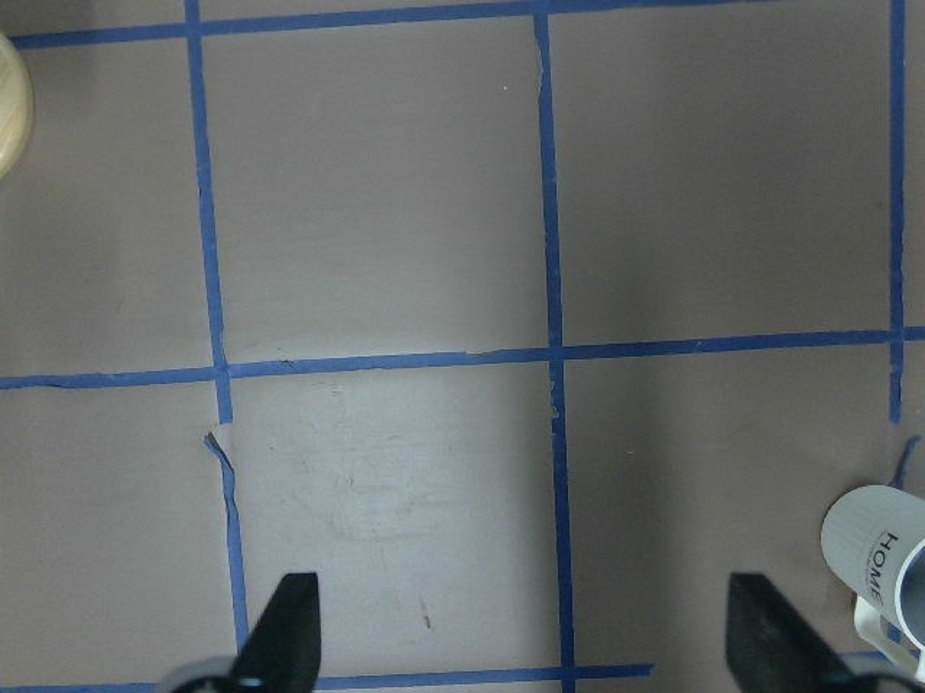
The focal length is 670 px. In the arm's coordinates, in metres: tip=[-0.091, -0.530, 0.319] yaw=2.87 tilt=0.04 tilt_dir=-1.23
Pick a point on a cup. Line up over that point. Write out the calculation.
Cup: at (875, 526)
Where the gripper would land: (493, 395)
Gap right in the picture ≈ 0.249 m
Gap up in the picture ≈ -0.082 m
Picture right, in the arm's axes = (cos(yaw), sin(yaw)) = (cos(2.87), sin(2.87)) = (-0.963, 0.268)
Picture up, in the arm's axes = (-sin(yaw), cos(yaw)) = (-0.268, -0.963)
Move = gap right × picture right + gap up × picture up = 0.249 × (-0.963, 0.268) + (-0.082) × (-0.268, -0.963) = (-0.218, 0.146) m
New position = tip + move = (-0.091, -0.530) + (-0.218, 0.146) = (-0.309, -0.384) m
Length of the move = √((-0.218)² + 0.146²) = 0.262 m
Lined up to begin with (within 0.02 m)? 0.262 ≥ 0.02, so no
